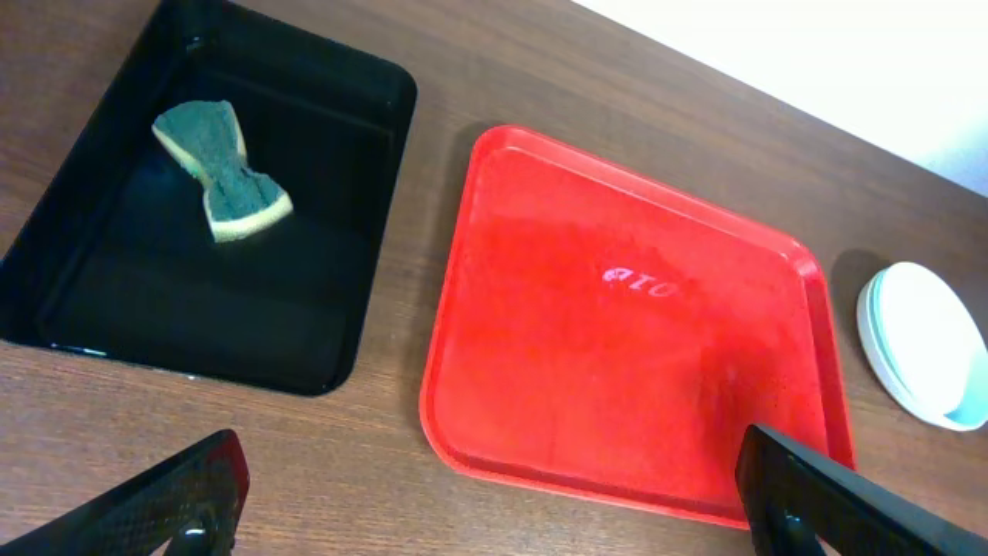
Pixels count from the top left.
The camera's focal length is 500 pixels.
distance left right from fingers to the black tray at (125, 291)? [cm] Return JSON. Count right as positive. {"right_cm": -22.7}
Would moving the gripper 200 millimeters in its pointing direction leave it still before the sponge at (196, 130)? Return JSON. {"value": true}
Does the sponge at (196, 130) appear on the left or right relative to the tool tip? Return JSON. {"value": "left"}
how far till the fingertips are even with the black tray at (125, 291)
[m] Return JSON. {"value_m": 0.201}
